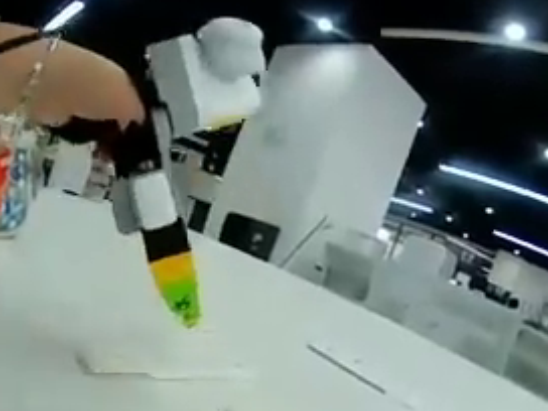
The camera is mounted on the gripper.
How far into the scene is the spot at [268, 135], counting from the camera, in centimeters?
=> Somewhere near 333 centimeters.
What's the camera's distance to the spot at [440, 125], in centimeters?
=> I'd estimate 449 centimeters.
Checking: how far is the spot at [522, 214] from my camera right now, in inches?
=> 198 inches.
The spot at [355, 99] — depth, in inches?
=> 121 inches.
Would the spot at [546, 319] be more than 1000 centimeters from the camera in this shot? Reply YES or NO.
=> NO.
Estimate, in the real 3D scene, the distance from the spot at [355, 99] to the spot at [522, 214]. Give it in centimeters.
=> I get 341 centimeters.
